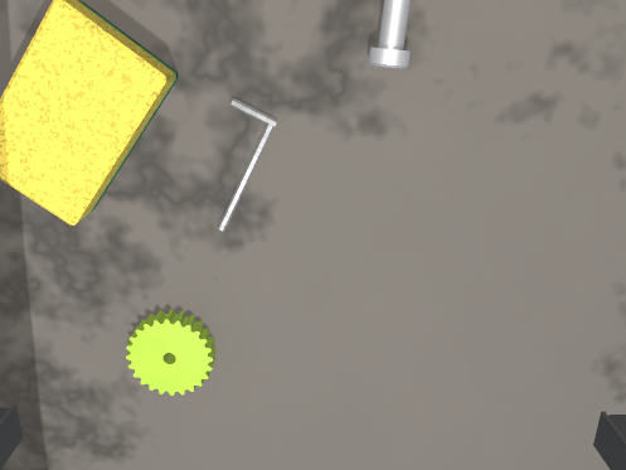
1. Under 20 centimetres from my fingertips to the gear? Return JSON.
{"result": false}
2. If the end effector should aim straight at the hex key, what in-plane move is needed (centimetres)? Return JSON. Positive means left and down.
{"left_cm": 3, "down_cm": 0}
3. To center the gripper's aim on the sponge, which vertical direction in the camera picture? Return JSON.
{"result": "up"}
4. left or right of the gripper, the sponge? Return JSON.
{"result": "left"}
